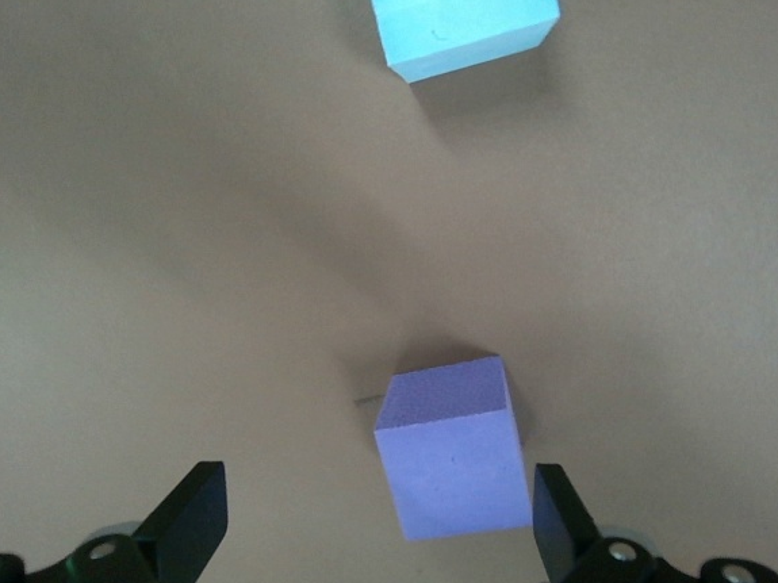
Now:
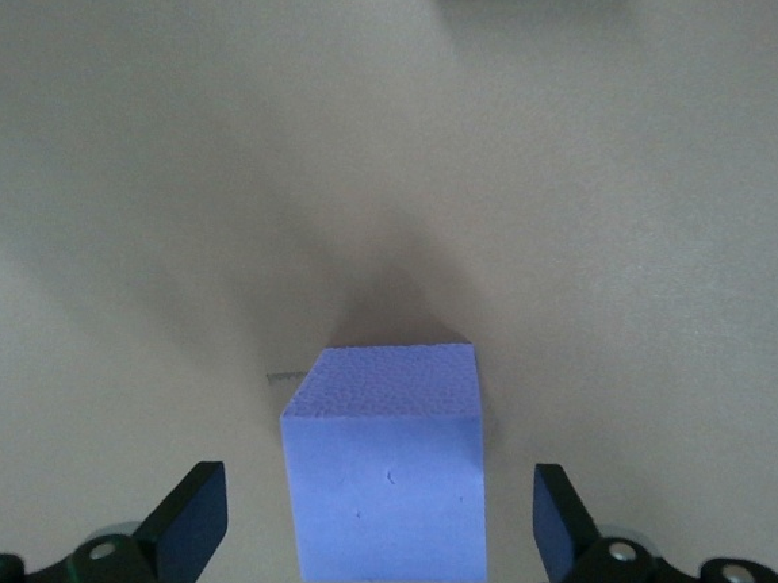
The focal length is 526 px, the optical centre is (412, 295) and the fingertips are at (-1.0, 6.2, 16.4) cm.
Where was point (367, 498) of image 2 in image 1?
[440, 477]
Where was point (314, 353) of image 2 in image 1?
[386, 380]
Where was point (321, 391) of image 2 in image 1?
[397, 408]
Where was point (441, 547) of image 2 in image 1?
[498, 503]
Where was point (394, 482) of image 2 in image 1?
[457, 463]
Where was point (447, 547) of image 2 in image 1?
[501, 502]
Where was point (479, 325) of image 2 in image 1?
[502, 341]
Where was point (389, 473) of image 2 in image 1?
[452, 458]
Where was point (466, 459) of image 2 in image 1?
[504, 441]
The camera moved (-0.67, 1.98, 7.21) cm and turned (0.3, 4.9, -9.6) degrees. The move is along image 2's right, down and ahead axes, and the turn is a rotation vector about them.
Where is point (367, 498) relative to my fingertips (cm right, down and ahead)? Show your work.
Same point in image 1: (440, 477)
Lens distortion: small
Corrected for the turn = (440, 477) rotated by (-0.3, -4.9, 9.6) degrees = (364, 479)
Disparity in y = 479 - 498 = -19 px
Pixels from centre = 479 - 295 = 184 px
Depth = (focal length * move down - pixels from centre * move ahead) / disparity = (526 * 1.98 - 184 * 7.21) / (-19) = (1041.48 - 1326.64) / (-19) = -285.16 / (-19) = 15.0 cm
Right of the camera = (x - centre x) * depth / focal length = (367 - 412) * 15.0 / 526 = -1.3 cm
Down from the camera = (y - centre y) * depth / focal length = (498 - 295) * 15.0 / 526 = 5.8 cm
Offset = (right, down, depth) - fingertips = (-1.3, 5.8, 15.0) - (-1.0, 6.2, 16.4) = (-0.3, -0.4, -1.4) cm
Between the fingers? yes
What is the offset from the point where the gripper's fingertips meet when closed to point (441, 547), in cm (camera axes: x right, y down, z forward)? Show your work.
Same point in image 1: (498, 503)
Lens distortion: small
Corrected for the turn = (498, 503) rotated by (-0.3, -4.9, 9.6) degrees = (417, 512)
Disparity in y = 512 - 547 = -35 px
Pixels from centre = 512 - 295 = 217 px
Depth = (focal length * move down - pixels from centre * move ahead) / disparity = (526 * 1.98 - 217 * 7.21) / (-35) = (1041.48 - 1564.57) / (-35) = -523.09 / (-35) = 14.9 cm
Right of the camera = (x - centre x) * depth / focal length = (441 - 412) * 14.9 / 526 = 0.8 cm
Down from the camera = (y - centre y) * depth / focal length = (547 - 295) * 14.9 / 526 = 7.1 cm
Offset = (right, down, depth) - fingertips = (0.8, 7.1, 14.9) - (-1.0, 6.2, 16.4) = (1.8, 0.9, -1.5) cm
Between the fingers? yes
